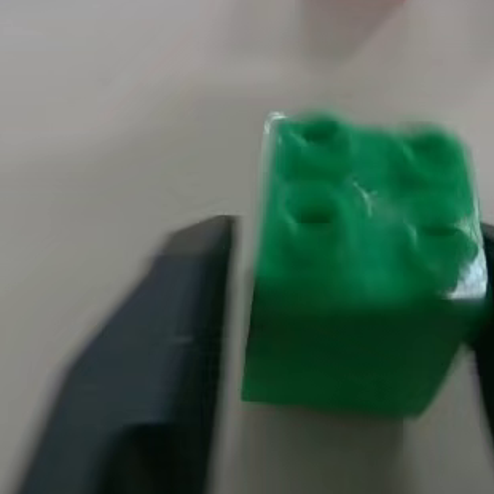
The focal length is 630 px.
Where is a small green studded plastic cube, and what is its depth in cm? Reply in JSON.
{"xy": [370, 294], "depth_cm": 8.4}
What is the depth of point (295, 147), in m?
0.10
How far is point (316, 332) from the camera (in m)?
0.09
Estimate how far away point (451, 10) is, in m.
0.18
